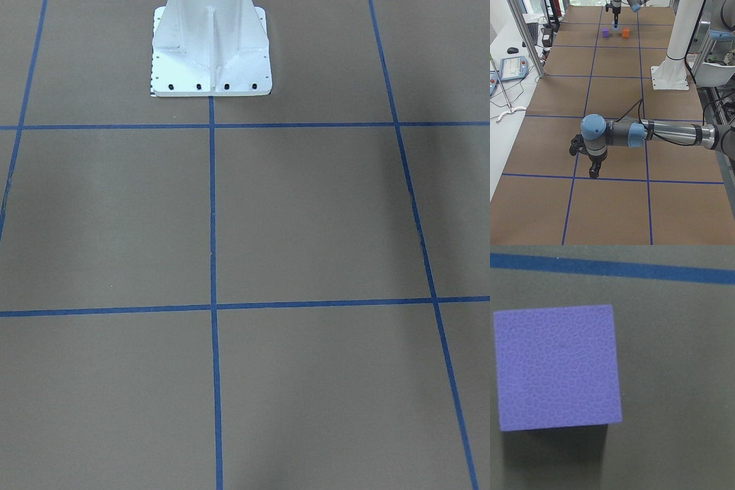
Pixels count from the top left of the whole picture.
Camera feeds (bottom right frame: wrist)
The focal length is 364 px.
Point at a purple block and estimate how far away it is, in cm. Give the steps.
Position in the image: (557, 368)
Edge pixels: (496, 371), (617, 363)
Apparent size = √((617 - 496)² + (371 - 363)²) = 121 px
Real size ≈ 6.0 cm
Depth = focal length × real size / apparent size = 364 × 6.0 / 121 = 18.0 cm
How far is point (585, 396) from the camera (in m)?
0.180
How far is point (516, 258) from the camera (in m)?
0.243
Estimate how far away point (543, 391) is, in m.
0.180
